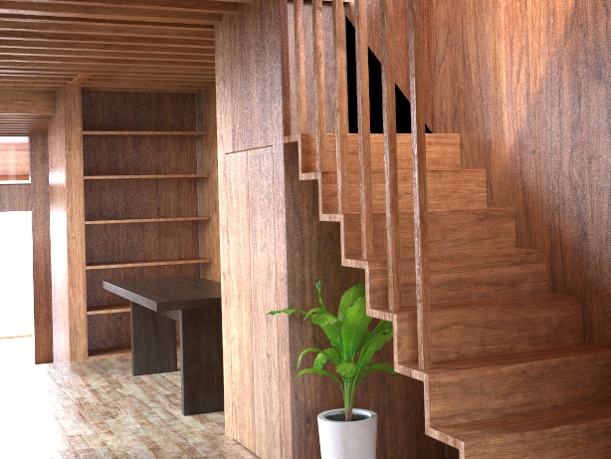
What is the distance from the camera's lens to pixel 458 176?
3961 mm

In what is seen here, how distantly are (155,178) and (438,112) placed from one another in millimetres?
4099

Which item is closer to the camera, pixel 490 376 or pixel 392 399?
pixel 490 376

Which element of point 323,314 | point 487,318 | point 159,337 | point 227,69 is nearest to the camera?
point 487,318

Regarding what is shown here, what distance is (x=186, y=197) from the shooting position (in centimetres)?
817

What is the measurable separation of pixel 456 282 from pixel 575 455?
810 mm

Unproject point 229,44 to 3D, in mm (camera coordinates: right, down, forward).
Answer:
(-410, -996, 4702)

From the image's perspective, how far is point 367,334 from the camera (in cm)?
385

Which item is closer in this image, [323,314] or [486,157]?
[323,314]

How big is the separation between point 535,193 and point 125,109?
5037mm

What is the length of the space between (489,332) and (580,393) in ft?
1.27

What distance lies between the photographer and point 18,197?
31.5 ft

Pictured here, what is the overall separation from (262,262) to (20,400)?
8.37ft

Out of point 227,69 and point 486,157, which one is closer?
point 486,157

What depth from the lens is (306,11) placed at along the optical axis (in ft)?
16.9

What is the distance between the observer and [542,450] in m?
2.91

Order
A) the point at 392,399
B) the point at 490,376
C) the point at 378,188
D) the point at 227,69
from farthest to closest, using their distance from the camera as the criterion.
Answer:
1. the point at 227,69
2. the point at 392,399
3. the point at 378,188
4. the point at 490,376

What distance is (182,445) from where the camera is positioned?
4797 mm

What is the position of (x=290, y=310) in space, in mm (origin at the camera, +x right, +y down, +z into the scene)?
(-67, 347, 3838)

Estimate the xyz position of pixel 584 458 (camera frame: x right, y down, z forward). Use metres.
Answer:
(0.93, 0.76, 2.98)

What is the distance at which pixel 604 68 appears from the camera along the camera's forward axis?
10.8ft

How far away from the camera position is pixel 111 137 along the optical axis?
788 centimetres

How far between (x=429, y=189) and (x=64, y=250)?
4.45 metres
